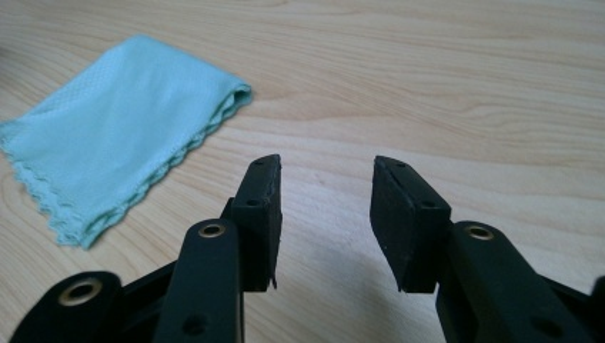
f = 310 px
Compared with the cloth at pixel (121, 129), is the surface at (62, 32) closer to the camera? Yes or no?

No.

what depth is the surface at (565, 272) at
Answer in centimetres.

Around 11.2 centimetres.

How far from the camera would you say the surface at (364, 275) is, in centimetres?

Around 12.1 centimetres.

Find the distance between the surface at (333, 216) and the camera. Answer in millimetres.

Around 138 millimetres.

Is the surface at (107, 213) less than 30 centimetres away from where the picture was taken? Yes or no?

Yes.

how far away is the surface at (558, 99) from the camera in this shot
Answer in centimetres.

Around 15.9 centimetres.

